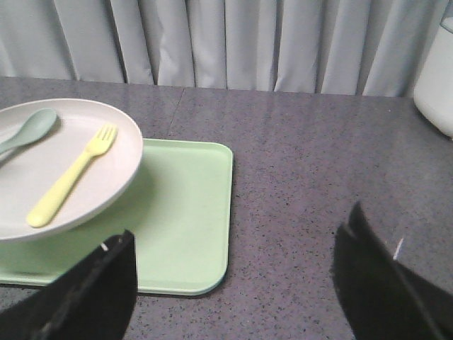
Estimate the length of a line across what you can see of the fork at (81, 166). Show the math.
Physical size ~ 15.6 cm
Edges: (32, 226), (115, 125)
Size in the image = sqrt((115 - 32)**2 + (226 - 125)**2) = 131 px
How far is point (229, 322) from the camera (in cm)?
31.3
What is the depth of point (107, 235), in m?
0.39
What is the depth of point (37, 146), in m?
0.45
